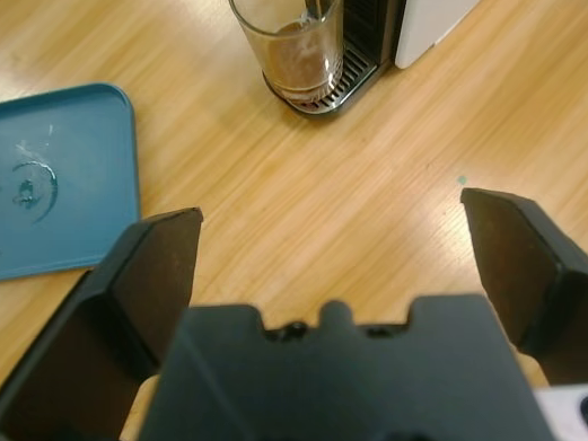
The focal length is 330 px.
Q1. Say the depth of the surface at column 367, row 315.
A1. approx. 0.270 m

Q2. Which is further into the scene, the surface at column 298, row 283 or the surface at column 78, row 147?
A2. the surface at column 78, row 147

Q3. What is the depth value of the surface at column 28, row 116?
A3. approx. 0.349 m

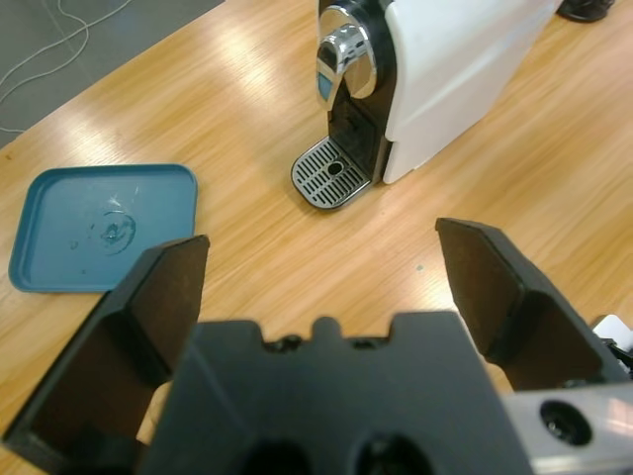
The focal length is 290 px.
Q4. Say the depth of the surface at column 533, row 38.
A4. approx. 0.280 m

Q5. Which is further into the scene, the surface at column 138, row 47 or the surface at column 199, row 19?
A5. the surface at column 138, row 47

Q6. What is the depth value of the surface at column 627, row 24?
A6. approx. 0.424 m

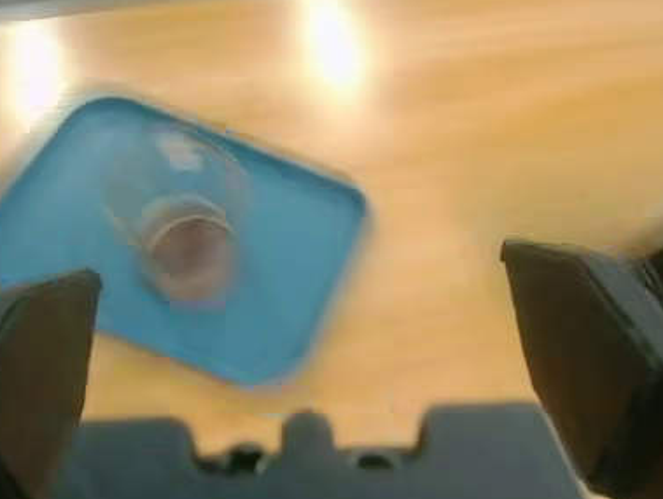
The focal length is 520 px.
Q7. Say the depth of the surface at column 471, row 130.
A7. approx. 0.423 m

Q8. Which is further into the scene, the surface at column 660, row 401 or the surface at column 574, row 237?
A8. the surface at column 574, row 237

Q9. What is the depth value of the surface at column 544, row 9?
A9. approx. 0.496 m

